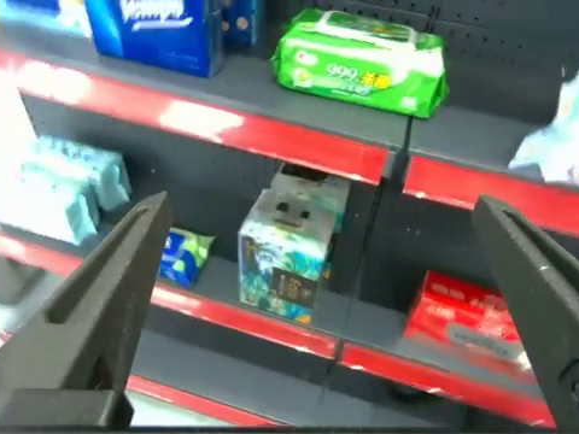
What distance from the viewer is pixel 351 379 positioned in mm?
903

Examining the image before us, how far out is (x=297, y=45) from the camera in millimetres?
429

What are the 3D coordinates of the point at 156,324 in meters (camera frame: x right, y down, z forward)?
(-0.319, 0.258, 0.942)

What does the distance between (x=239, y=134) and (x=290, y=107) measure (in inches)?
2.42

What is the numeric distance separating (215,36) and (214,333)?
70.6cm

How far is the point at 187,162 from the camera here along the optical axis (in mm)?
761

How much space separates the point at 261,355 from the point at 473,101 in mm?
704

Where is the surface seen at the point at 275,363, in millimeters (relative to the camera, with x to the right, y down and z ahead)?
(-34, 342, 920)

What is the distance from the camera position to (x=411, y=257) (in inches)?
29.75

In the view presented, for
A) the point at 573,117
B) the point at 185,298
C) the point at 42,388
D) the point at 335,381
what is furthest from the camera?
the point at 335,381

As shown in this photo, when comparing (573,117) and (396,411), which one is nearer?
(573,117)

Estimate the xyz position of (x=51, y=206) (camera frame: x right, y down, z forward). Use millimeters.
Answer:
(-389, -16, 647)

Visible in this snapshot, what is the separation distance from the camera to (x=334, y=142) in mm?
406

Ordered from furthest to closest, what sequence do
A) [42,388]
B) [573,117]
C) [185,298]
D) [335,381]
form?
[335,381], [185,298], [573,117], [42,388]

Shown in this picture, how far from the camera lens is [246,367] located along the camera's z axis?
0.909 m

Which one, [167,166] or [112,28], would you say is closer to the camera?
[112,28]

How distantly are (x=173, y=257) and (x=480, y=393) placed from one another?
0.561 meters

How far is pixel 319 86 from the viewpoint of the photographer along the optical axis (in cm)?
45.0

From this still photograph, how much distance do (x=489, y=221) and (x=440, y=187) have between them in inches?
11.80

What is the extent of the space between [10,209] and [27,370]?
0.741m

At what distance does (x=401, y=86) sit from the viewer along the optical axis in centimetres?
43.4

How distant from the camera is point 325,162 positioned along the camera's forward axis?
41.3 centimetres

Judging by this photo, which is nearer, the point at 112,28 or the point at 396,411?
the point at 112,28
